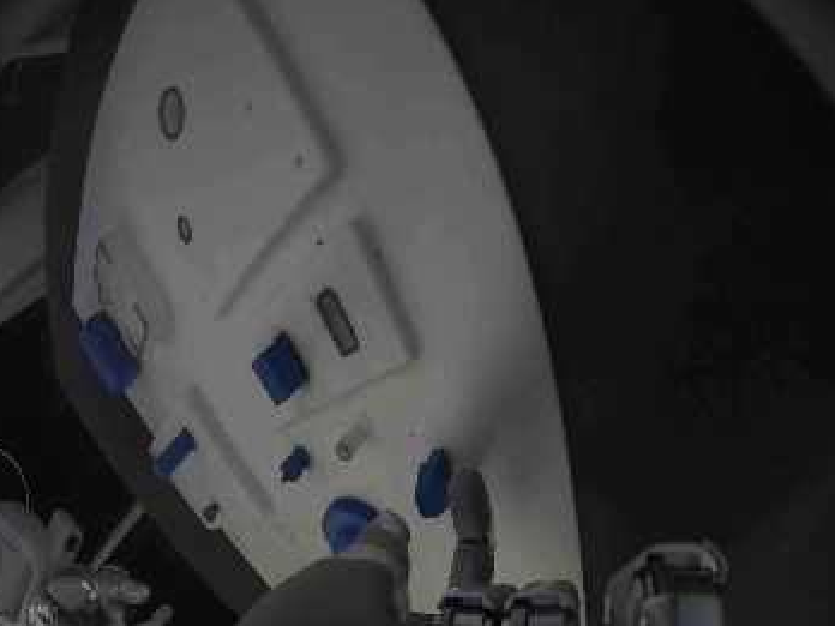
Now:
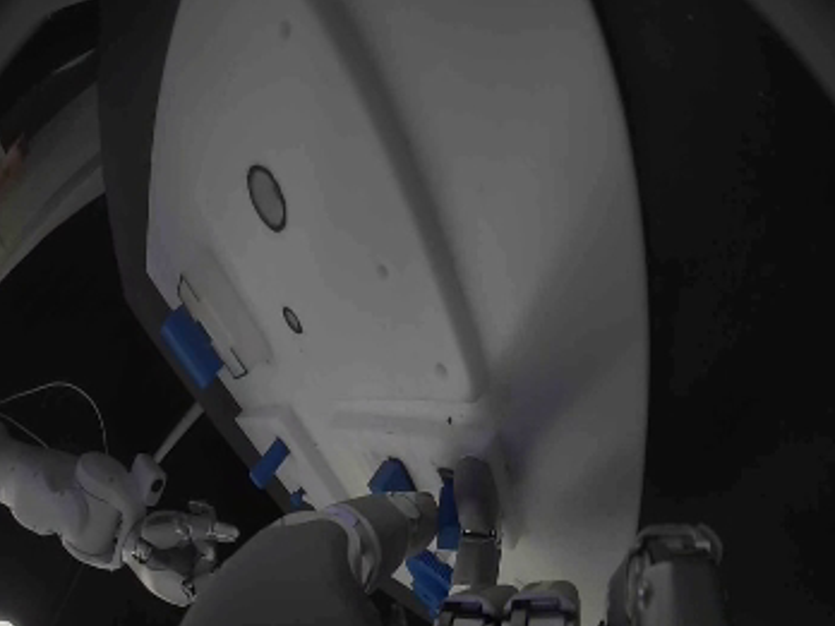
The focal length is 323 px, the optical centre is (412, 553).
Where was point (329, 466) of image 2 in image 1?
[240, 454]
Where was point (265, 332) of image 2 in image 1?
[167, 291]
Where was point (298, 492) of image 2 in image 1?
[211, 509]
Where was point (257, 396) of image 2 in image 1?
[164, 395]
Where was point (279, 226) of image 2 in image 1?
[177, 133]
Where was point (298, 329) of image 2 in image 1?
[189, 236]
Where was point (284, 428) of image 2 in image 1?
[190, 412]
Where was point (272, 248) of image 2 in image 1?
[172, 161]
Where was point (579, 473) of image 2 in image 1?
[444, 203]
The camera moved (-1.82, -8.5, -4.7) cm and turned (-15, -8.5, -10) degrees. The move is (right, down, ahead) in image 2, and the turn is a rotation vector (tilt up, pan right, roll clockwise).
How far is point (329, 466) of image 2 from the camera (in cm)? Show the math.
Match in image 1: (240, 454)
Lens distortion: too large to triangulate
Estimated depth ≈ 26.0 cm
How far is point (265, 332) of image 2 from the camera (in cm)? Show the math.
Match in image 1: (167, 291)
Lens distortion: too large to triangulate
Estimated depth ≈ 17.0 cm
